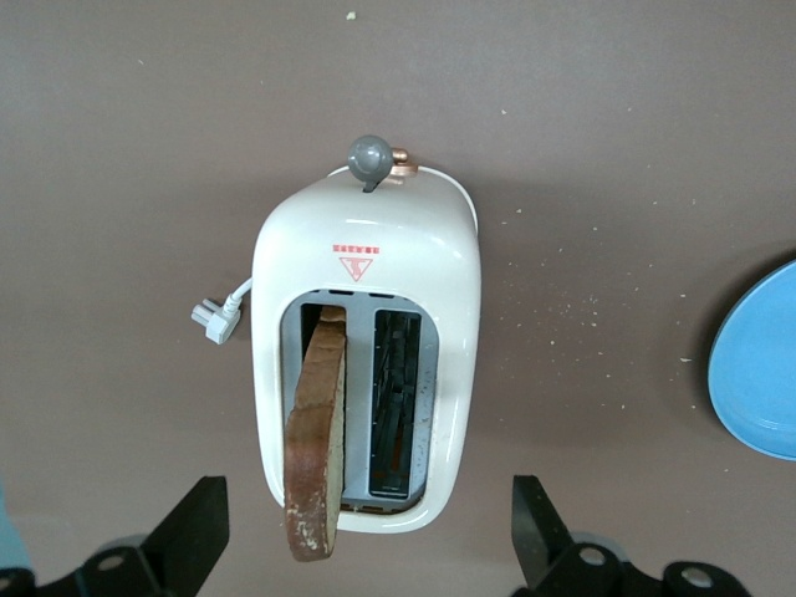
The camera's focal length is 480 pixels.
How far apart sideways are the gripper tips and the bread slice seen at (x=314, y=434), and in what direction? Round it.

Looks like 3 cm left.

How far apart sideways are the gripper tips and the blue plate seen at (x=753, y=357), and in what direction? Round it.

Looks like 31 cm right.

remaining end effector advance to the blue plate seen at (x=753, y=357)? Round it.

24 cm or so.

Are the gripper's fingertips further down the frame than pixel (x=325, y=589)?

No.

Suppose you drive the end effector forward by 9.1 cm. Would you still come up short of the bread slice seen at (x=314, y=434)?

No.

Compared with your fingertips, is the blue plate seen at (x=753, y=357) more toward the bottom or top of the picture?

The blue plate seen at (x=753, y=357) is closer to the top edge than the fingertips.

